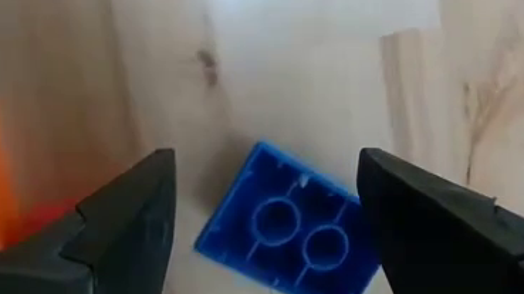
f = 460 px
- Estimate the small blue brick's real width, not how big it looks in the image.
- 31 millimetres, roughly.
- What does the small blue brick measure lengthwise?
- My estimate is 43 millimetres.
